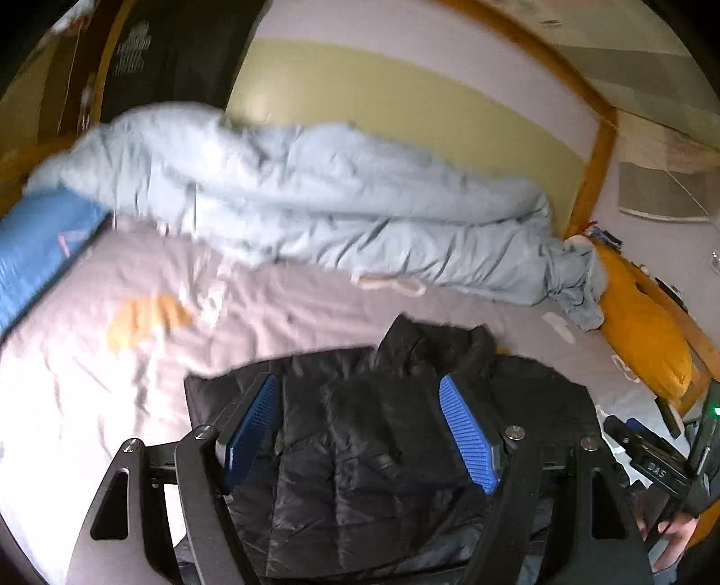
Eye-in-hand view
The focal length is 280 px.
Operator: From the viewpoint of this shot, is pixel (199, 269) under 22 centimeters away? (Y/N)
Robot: N
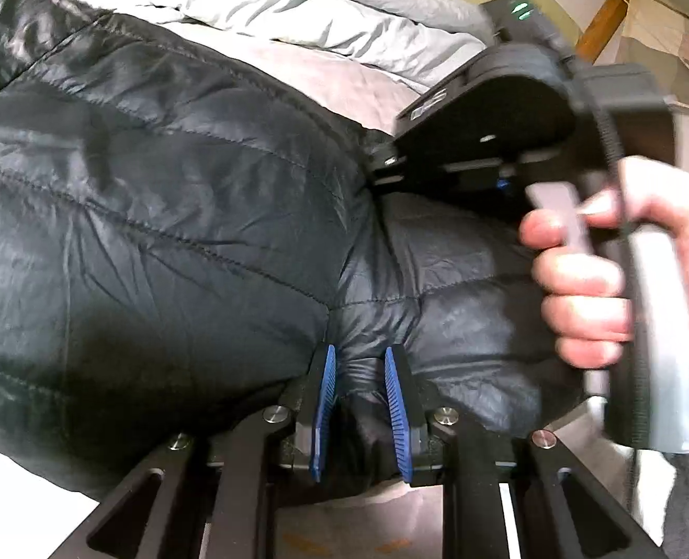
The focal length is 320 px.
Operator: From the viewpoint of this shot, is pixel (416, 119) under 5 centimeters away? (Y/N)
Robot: N
